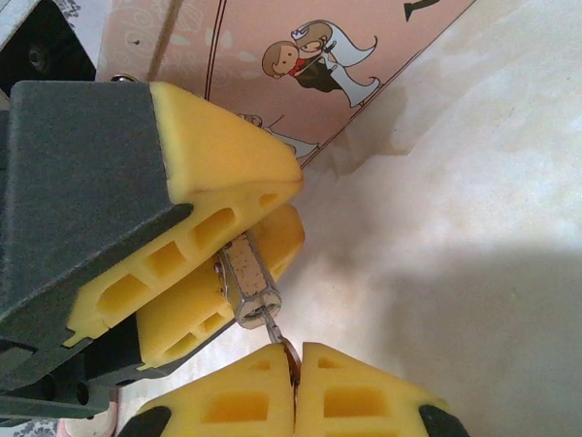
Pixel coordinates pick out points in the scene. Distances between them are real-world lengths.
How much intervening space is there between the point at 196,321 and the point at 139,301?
2.8 cm

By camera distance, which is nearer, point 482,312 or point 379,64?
point 482,312

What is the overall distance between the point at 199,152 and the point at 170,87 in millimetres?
21

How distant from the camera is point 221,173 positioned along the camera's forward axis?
0.08m

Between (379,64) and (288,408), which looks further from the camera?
(379,64)

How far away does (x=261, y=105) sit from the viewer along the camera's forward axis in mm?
125

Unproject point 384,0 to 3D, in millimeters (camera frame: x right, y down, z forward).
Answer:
(25, -58, 102)

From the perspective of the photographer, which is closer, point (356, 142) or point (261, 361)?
point (261, 361)

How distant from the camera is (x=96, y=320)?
0.08 metres

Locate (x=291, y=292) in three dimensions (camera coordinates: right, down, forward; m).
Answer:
(0.000, 0.030, 0.155)

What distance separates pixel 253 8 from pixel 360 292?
8.5 centimetres

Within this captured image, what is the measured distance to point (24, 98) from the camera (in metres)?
0.08

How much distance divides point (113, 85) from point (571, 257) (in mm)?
102

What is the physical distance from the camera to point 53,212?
0.232ft

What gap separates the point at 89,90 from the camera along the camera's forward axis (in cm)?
8.7

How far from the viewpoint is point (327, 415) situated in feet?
0.23

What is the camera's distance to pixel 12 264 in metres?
0.07

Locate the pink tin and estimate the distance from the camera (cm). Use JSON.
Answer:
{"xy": [271, 42], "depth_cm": 10.4}

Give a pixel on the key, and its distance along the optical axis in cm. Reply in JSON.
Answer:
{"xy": [273, 324], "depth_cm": 9.8}

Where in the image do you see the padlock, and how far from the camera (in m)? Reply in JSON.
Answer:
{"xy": [249, 276], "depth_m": 0.092}
